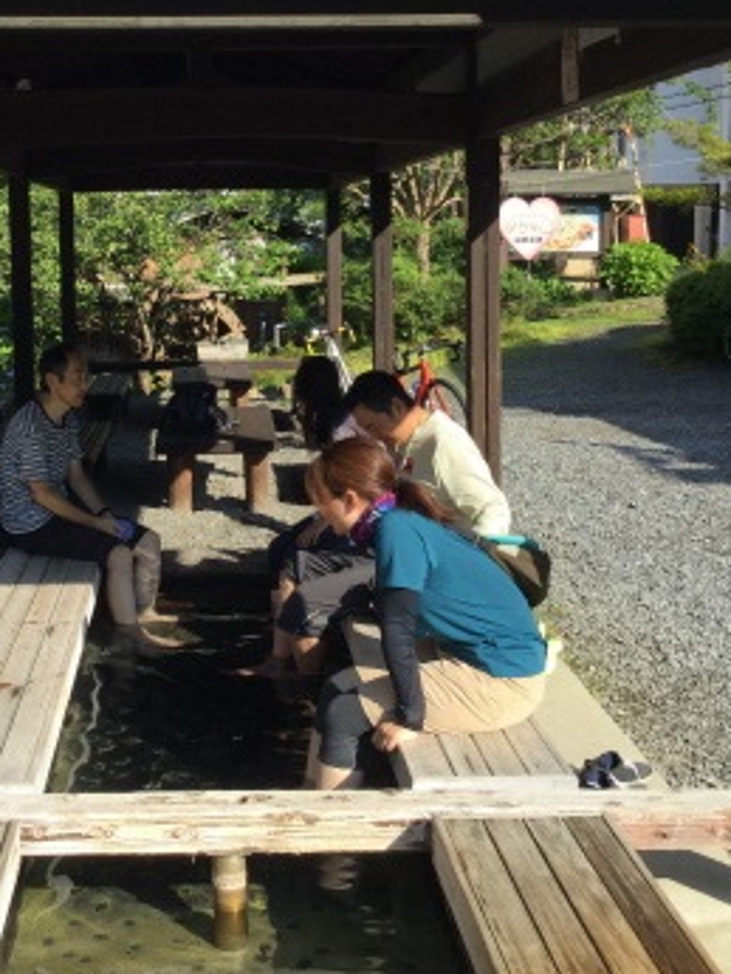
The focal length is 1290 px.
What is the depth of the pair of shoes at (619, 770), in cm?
341.8
